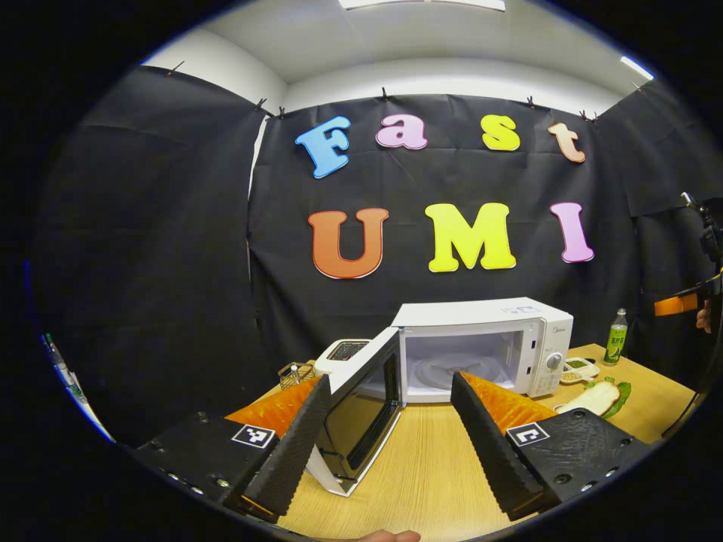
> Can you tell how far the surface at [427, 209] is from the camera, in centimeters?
Somewhere near 87.2 cm.
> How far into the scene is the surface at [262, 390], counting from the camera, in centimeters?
Depth: 92.1 cm.
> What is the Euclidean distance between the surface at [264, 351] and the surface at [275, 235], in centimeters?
The distance is about 58.0 cm.
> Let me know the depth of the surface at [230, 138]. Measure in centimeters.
The depth is 76.8 cm.
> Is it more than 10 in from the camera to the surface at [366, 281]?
yes
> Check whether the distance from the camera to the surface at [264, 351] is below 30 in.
no
